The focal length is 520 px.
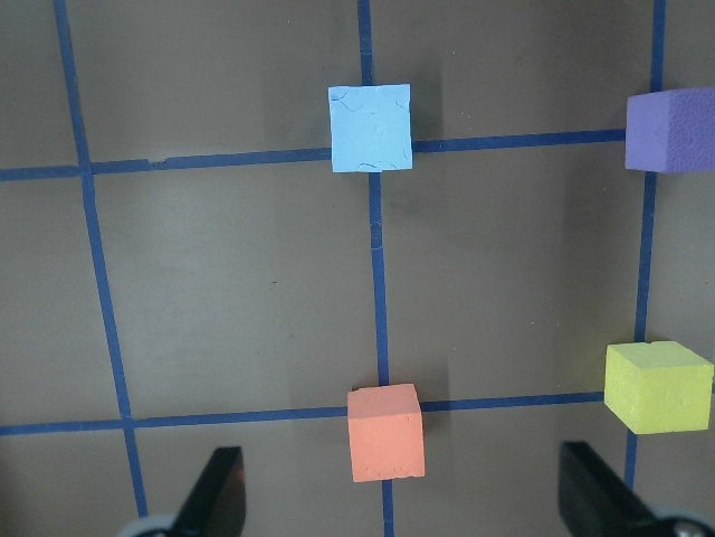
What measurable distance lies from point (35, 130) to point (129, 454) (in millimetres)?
305

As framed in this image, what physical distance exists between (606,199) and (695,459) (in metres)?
0.28

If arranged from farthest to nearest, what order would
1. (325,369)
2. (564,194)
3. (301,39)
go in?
(325,369)
(564,194)
(301,39)

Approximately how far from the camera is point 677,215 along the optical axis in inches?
17.68

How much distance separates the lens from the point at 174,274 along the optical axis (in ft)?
1.50

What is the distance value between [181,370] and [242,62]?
0.906 ft

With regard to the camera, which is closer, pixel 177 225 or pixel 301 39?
pixel 301 39

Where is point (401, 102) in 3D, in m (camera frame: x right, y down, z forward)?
(0.030, -0.119, 0.373)

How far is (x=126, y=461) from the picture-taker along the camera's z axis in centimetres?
49.9

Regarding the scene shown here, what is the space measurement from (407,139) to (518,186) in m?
0.12

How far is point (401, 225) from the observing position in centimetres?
45.0

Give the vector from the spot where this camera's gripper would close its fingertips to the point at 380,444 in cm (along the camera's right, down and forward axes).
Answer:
(0.5, 8.8, 26.9)

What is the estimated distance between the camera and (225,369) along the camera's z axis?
18.83 inches

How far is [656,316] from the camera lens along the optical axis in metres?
0.47

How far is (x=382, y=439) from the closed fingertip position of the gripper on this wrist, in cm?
28.0

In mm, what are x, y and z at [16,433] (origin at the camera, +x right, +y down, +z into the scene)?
(-327, 157, 491)

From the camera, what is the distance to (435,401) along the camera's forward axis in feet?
1.60

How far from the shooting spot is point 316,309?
18.34 inches

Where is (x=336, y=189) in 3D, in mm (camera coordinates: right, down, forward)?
(-20, -67, 443)

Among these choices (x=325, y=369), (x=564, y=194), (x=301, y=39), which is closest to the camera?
(x=301, y=39)

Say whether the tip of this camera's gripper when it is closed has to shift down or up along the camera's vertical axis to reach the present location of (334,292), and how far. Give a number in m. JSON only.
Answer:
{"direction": "up", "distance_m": 0.036}

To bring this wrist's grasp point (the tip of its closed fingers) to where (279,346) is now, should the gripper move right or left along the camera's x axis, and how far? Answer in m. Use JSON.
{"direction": "left", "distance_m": 0.085}

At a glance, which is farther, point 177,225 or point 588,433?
point 588,433

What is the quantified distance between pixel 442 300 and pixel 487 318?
44 mm

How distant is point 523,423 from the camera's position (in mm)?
492

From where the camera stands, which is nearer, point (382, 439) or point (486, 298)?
point (382, 439)

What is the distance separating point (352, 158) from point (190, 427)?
0.30 m
